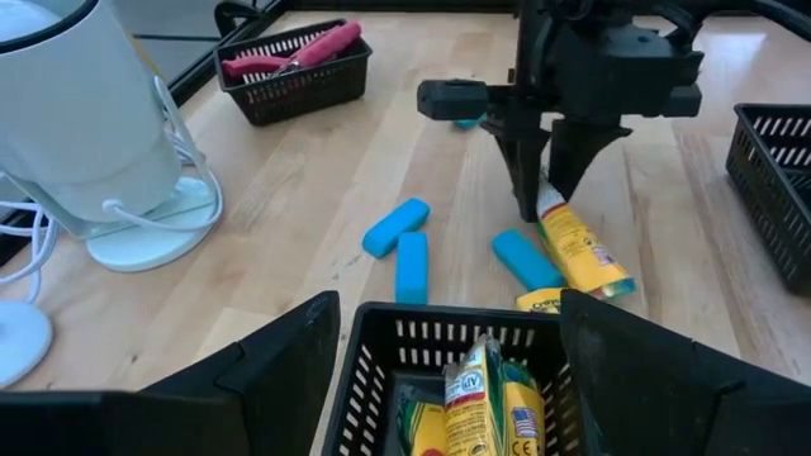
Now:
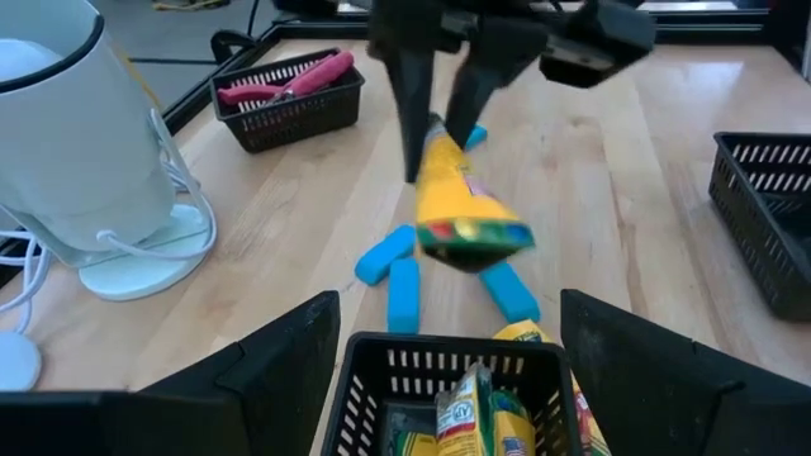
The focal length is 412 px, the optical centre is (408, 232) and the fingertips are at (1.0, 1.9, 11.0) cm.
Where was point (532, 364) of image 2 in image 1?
[543, 335]
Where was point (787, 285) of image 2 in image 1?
[805, 260]
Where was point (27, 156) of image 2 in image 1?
[29, 121]
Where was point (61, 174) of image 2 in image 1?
[64, 141]
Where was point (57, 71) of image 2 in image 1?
[56, 32]
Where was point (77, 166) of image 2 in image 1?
[81, 133]
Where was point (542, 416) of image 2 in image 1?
[552, 387]
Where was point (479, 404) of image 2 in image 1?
[488, 375]
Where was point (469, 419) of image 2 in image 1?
[478, 389]
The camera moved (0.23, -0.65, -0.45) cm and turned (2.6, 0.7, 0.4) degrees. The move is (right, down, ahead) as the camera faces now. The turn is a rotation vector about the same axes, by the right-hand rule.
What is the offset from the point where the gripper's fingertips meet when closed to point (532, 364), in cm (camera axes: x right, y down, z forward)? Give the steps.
In image 1: (543, 335)
Lens distortion: small
Without the rotation = (543, 335) rotated by (-2.6, -0.7, -0.4) degrees = (540, 354)
Parallax in y = 354 - 364 = -10 px
Pixels from centre = 354 - 232 = 122 px
Depth = (focal length * move down - pixels from centre * move ahead) / parallax = (412 * (-0.65) - 122 * (-0.45)) / (-10) = (-267.8 - (-54.9)) / (-10) = -212.9 / (-10) = 21.3 cm
Right of the camera = (x - centre x) * depth / focal length = (532 - 408) * 21.3 / 412 = 6.4 cm
Down from the camera = (y - centre y) * depth / focal length = (364 - 232) * 21.3 / 412 = 6.8 cm
Offset = (right, down, depth) - fingertips = (6.4, 6.8, 21.3) - (1.0, 1.9, 11.0) = (5.4, 4.9, 10.3) cm
Is that point where the fingertips would close? no
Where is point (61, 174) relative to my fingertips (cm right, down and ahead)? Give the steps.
In image 1: (64, 141)
Lens distortion: small
Without the rotation = (64, 141) rotated by (-2.6, -0.7, -0.4) degrees = (58, 162)
Parallax in y = 162 - 174 = -12 px
Pixels from centre = 162 - 232 = -70 px
Depth = (focal length * move down - pixels from centre * move ahead) / parallax = (412 * (-0.65) - (-70) * (-0.45)) / (-12) = (-267.8 - 31.5) / (-12) = -299.3 / (-12) = 24.9 cm
Right of the camera ~ -21.3 cm
Down from the camera ~ -3.6 cm
Offset = (right, down, depth) - fingertips = (-21.3, -3.6, 24.9) - (1.0, 1.9, 11.0) = (-22.3, -5.5, 13.9) cm
Is that point where the fingertips would close? no
